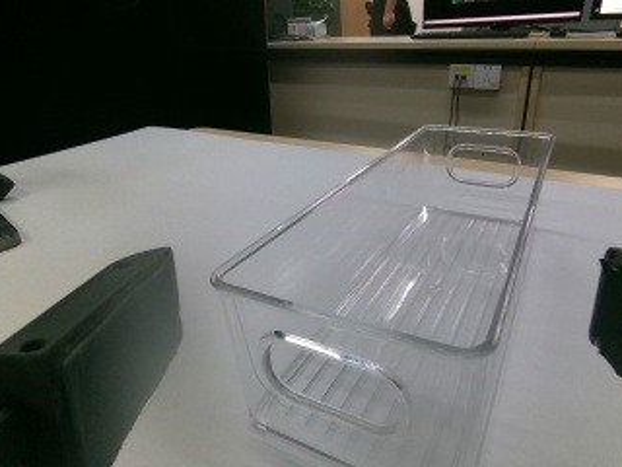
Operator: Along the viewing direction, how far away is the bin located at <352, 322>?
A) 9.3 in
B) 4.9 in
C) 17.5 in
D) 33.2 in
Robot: B
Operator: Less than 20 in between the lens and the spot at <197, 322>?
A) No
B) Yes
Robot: B
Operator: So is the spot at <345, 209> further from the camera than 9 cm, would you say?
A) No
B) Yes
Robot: B
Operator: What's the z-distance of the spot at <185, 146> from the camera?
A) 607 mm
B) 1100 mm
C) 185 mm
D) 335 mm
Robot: A
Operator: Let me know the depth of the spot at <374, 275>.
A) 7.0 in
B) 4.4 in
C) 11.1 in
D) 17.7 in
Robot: C
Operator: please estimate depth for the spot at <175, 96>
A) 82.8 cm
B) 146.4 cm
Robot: B
